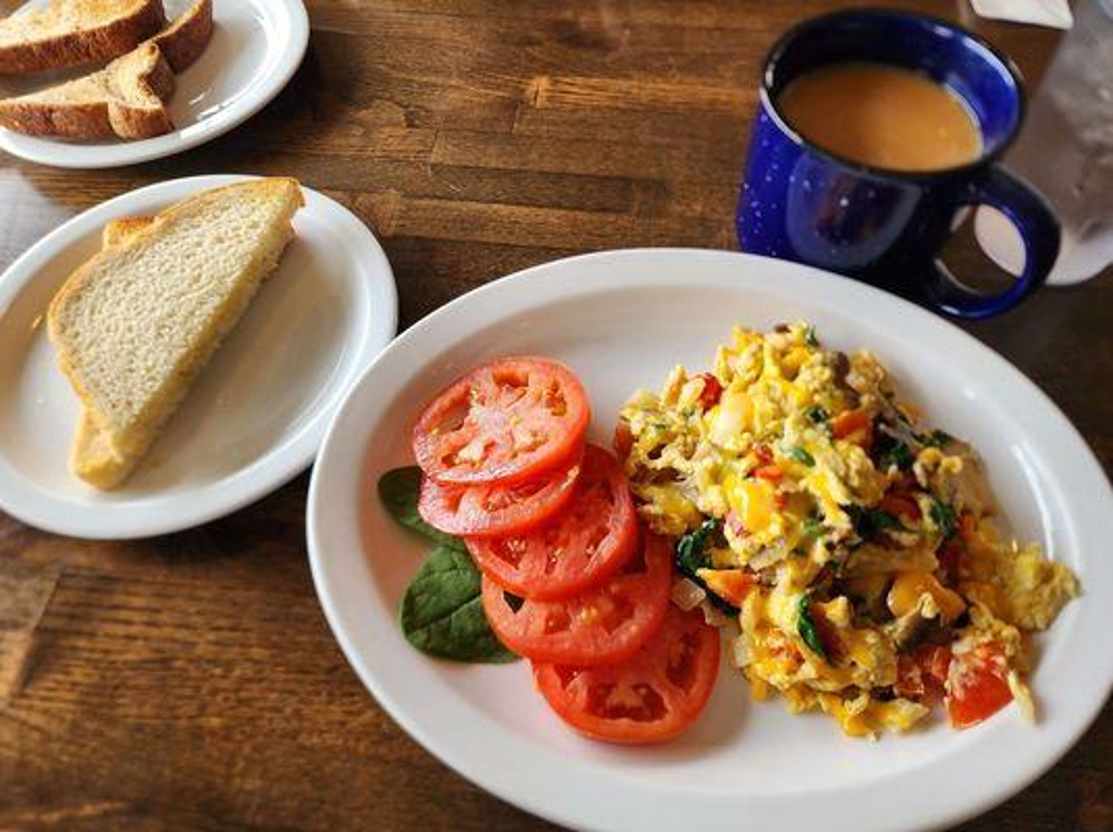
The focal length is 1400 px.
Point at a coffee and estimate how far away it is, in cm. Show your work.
Pixel: (883, 117)
Endpoints: (781, 94), (980, 140)
Apparent size = sqrt((980 - 781)**2 + (140 - 94)**2) = 204 px
Actual size ~ 7.2 cm
Distance from the camera = focal length * actual size / apparent size = 1400 * 7.2 / 204 = 49.4 cm
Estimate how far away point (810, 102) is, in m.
0.49
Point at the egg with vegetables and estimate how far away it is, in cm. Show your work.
Pixel: (837, 535)
Endpoints: (666, 381), (1032, 710)
Apparent size = sqrt((1032 - 666)**2 + (710 - 381)**2) = 492 px
Actual size ~ 15.4 cm
Distance from the camera = focal length * actual size / apparent size = 1400 * 15.4 / 492 = 43.8 cm
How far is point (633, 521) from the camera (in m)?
0.45
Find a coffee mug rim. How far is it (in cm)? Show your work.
Pixel: (872, 167)
Endpoints: (762, 71), (1022, 123)
Apparent size = sqrt((1022 - 762)**2 + (123 - 71)**2) = 265 px
Actual size ~ 9.1 cm
Distance from the camera = focal length * actual size / apparent size = 1400 * 9.1 / 265 = 48.1 cm
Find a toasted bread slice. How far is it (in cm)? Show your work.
Pixel: (161, 315)
Endpoints: (71, 466), (259, 179)
Apparent size = sqrt((259 - 71)**2 + (466 - 179)**2) = 343 px
Actual size ~ 13.1 cm
Distance from the camera = focal length * actual size / apparent size = 1400 * 13.1 / 343 = 53.5 cm
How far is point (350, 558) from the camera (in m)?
0.45
